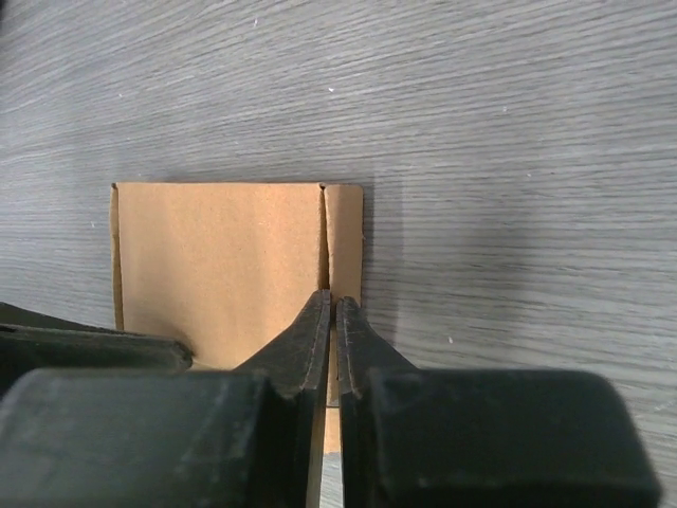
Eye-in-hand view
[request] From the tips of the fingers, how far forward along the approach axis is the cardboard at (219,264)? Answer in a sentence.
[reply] In the gripper's forward direction, the gap from the tips to the cardboard at (219,264) measures 24 millimetres.
